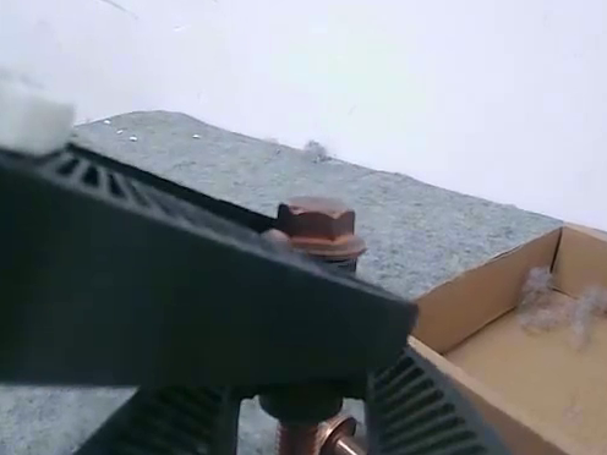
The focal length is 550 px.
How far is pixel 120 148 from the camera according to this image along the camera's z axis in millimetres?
637

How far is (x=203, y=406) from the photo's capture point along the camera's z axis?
9.5 centimetres

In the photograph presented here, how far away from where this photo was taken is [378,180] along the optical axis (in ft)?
1.76

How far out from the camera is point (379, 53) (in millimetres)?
537

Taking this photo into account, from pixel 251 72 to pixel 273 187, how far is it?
0.20 meters

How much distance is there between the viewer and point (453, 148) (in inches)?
20.47

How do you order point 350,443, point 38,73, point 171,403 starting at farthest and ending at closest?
point 38,73, point 350,443, point 171,403

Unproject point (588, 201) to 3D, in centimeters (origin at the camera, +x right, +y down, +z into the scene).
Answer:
(24.1, -2.2, 45.5)

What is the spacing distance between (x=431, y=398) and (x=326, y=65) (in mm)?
529

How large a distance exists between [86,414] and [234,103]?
521 millimetres

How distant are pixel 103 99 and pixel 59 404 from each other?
0.73 metres

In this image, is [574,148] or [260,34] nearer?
[574,148]

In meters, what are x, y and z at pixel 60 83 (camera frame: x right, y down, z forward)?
(-0.408, -0.243, 0.954)

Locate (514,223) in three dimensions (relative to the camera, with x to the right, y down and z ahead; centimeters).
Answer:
(17.7, -0.4, 45.4)

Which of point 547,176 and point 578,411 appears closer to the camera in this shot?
point 578,411

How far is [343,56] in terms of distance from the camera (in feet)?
1.86

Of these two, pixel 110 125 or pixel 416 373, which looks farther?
pixel 110 125

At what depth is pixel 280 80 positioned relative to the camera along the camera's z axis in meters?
0.63

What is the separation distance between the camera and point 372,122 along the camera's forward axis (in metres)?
0.57

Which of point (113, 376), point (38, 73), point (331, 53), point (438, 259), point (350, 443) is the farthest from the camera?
point (38, 73)

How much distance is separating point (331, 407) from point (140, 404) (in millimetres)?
46

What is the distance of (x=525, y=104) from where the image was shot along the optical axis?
463 millimetres

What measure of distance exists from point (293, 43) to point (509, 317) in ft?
1.34
